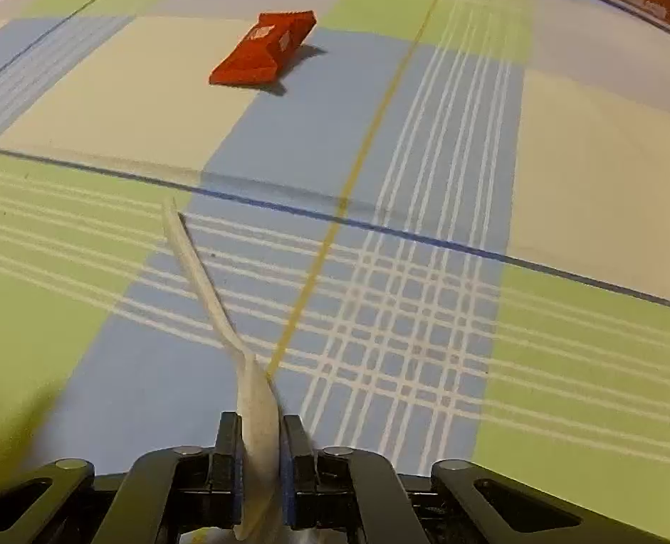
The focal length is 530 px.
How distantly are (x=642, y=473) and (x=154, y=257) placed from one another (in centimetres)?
21.2

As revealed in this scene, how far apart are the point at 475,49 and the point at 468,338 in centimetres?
22.7

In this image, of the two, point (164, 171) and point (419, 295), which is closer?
point (419, 295)

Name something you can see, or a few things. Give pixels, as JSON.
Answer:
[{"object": "white plastic spoon", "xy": [257, 420]}]

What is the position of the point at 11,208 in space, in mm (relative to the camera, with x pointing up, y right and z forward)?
(35, -164, 235)

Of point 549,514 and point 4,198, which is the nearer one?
point 549,514

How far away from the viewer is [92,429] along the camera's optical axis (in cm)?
16.6

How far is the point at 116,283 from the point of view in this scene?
8.13 inches

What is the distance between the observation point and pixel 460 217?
0.233 meters

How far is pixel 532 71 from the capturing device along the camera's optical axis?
1.045 feet

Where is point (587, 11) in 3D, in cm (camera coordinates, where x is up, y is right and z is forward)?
(23.2, 23.2, 39.8)

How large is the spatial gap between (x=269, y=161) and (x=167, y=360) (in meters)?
0.114

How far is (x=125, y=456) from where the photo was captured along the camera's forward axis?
16.0cm

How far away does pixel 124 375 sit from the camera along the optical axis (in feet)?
0.592

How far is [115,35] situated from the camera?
349 mm

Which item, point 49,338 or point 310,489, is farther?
point 49,338

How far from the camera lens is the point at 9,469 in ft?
0.499

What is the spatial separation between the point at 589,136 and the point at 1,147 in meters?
0.346
